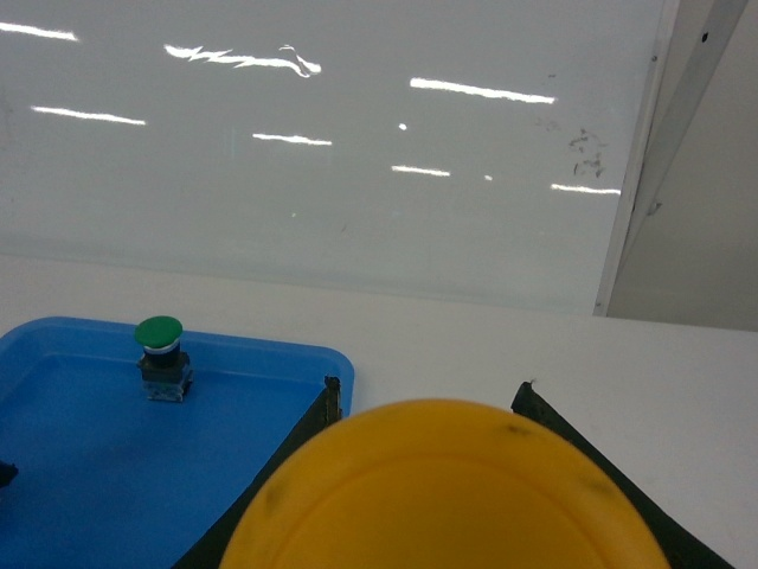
Query: What would you say the width of the green button near x=156, y=332 is in cm?
Result: Somewhere near 3.7 cm.
Query: From the camera's point of view, is the glossy round yellow button near x=419, y=485 or the green button near x=156, y=332 farther away?
Result: the green button
Query: How far into the scene is the tray, counting from the camera in cm?
Result: The depth is 37.0 cm.
